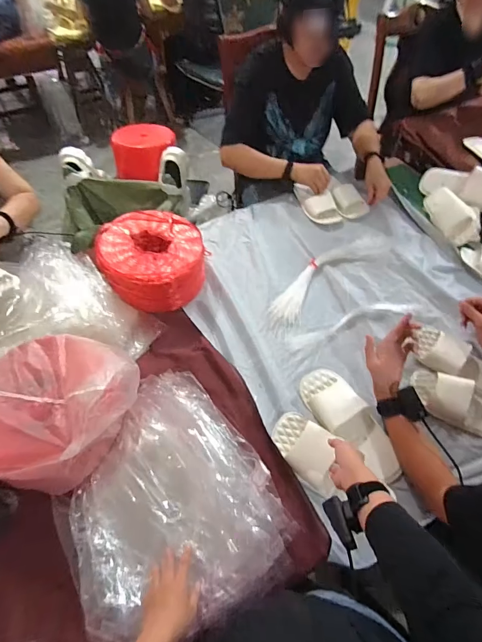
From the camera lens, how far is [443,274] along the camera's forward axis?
3.171 ft

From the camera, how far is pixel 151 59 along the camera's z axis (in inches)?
77.81

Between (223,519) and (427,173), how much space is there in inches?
44.52

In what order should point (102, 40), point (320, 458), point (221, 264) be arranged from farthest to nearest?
point (102, 40), point (221, 264), point (320, 458)

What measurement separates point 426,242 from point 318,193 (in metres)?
0.345

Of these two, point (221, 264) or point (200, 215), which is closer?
point (221, 264)

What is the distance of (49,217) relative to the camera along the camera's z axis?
2.016 meters

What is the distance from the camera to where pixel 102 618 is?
1.821 feet

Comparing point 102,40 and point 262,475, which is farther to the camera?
point 102,40

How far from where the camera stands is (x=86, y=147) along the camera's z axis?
2176mm

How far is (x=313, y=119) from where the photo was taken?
1205 millimetres

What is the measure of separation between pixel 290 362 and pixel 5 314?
2.187 ft

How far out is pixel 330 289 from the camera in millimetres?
945

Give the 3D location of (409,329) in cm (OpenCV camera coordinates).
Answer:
(34.7, 1.7, 72.8)

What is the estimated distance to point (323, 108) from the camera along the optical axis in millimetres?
1190

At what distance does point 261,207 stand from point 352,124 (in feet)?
1.597

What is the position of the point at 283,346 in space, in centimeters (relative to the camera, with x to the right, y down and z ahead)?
(10.4, 6.3, 86.8)

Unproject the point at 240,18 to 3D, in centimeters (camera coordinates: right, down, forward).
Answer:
(-0.3, -140.6, 164.2)

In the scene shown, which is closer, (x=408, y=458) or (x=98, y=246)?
(x=408, y=458)

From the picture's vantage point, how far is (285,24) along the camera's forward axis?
3.187ft

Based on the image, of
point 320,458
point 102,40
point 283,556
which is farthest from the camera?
point 102,40

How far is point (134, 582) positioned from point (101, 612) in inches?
2.31

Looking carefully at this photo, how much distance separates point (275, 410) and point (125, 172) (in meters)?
1.097
